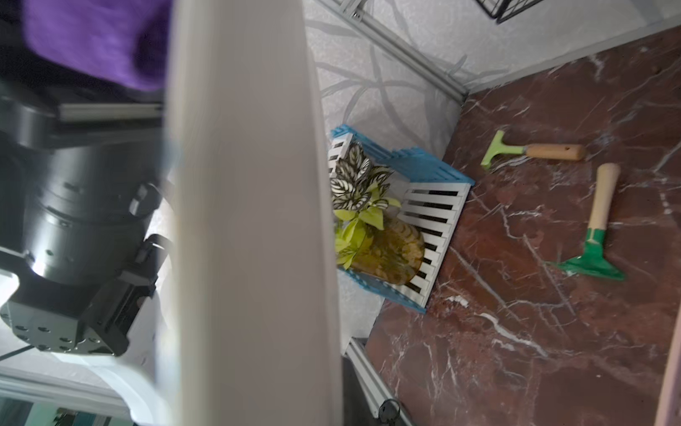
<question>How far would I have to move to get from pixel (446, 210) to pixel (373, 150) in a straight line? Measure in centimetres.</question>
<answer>~21.6 cm</answer>
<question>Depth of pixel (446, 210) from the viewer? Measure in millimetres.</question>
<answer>~668 mm</answer>
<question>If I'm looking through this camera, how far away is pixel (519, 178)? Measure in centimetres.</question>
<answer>~55.6 cm</answer>
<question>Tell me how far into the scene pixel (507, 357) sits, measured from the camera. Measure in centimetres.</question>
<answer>~46.0 cm</answer>
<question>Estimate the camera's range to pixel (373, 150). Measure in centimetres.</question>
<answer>~70.8 cm</answer>
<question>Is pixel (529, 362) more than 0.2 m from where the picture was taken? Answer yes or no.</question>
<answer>Yes</answer>
